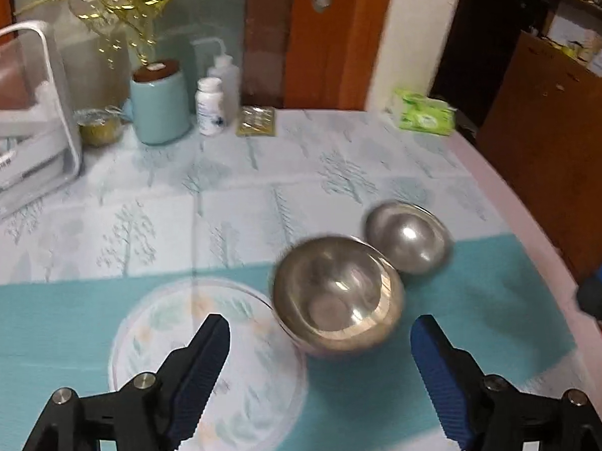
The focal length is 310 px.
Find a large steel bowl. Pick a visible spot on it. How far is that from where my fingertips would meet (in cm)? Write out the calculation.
Where the fingertips would meet: at (315, 321), depth ≈ 13.1 cm
Large steel bowl: at (336, 295), depth ≈ 30.4 cm
Forward = object depth − fingertip depth = 30.4 − 13.1 = 17.3 cm
Right of the fingertips ≈ 2.1 cm
Down from the fingertips ≈ 1.9 cm
Straight-line distance = √(forward² + right² + down²) = √(17.3² + 2.1² + 1.9²) = 17.5 cm
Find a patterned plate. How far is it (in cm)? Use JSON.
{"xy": [255, 404], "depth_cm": 25.6}
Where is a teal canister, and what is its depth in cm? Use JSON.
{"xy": [160, 107], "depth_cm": 43.3}
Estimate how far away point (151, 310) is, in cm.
29.7
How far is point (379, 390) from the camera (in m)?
0.279
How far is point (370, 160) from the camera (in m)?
0.528
